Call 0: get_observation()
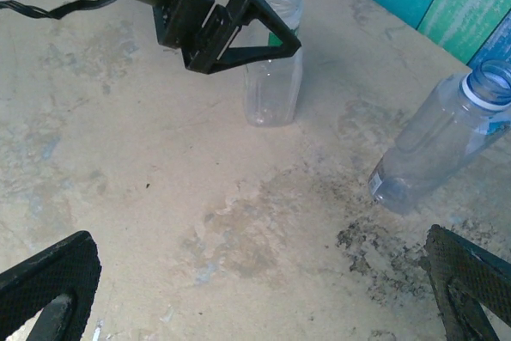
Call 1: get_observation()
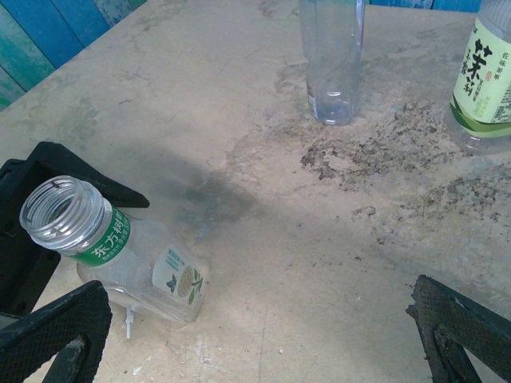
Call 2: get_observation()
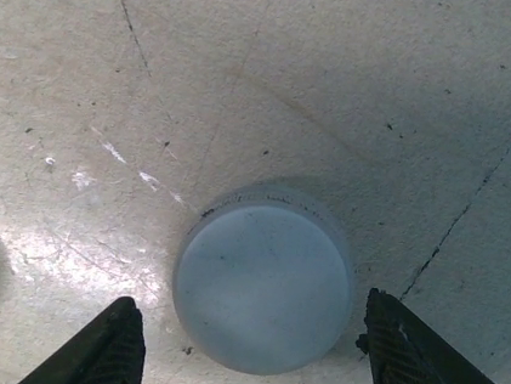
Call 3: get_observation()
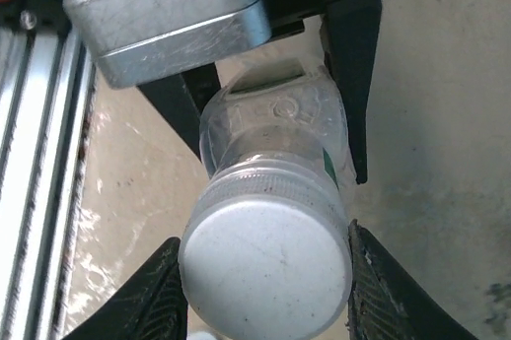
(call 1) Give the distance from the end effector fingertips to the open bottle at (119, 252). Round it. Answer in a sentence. That's about 13 cm.
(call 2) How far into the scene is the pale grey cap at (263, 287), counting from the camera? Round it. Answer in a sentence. I'd estimate 10 cm.
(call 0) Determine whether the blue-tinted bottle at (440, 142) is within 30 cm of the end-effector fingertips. yes
